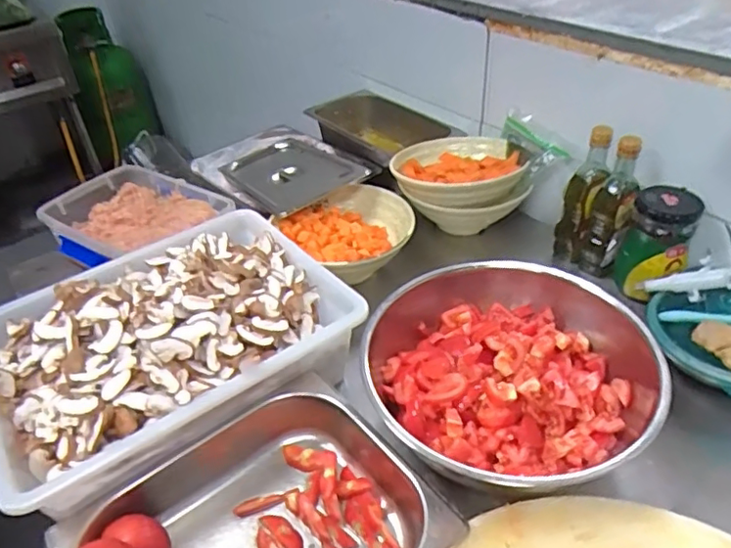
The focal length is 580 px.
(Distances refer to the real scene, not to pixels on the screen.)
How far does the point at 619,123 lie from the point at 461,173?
26.5 centimetres

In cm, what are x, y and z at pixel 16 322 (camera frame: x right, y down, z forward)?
(-45.6, 6.3, 74.9)

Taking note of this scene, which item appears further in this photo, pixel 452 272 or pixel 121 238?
pixel 121 238

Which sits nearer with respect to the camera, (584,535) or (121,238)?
(584,535)

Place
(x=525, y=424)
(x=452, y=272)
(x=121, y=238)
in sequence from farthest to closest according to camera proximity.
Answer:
1. (x=121, y=238)
2. (x=452, y=272)
3. (x=525, y=424)

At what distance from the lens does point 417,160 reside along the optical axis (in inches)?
41.50

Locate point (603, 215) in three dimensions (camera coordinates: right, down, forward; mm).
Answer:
(357, -88, 879)

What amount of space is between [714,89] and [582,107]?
0.630 feet

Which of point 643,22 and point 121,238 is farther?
point 121,238

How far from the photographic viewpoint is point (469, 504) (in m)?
0.613

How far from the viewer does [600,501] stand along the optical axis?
0.553 meters

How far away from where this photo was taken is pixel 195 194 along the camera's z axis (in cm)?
106.2

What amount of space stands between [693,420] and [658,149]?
1.223 feet

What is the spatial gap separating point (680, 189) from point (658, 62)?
6.73 inches

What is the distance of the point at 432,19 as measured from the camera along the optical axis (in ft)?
3.762

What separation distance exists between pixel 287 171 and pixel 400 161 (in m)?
0.233

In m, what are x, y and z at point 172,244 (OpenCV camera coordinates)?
(-0.284, -0.044, 0.849)

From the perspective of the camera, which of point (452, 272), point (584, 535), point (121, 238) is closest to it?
point (584, 535)

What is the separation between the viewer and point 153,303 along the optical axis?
26.92 inches

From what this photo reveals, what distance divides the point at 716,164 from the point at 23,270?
3.646 ft

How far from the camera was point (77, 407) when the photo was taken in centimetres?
59.9

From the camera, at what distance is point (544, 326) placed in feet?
2.280

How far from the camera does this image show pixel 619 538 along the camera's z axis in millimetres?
522
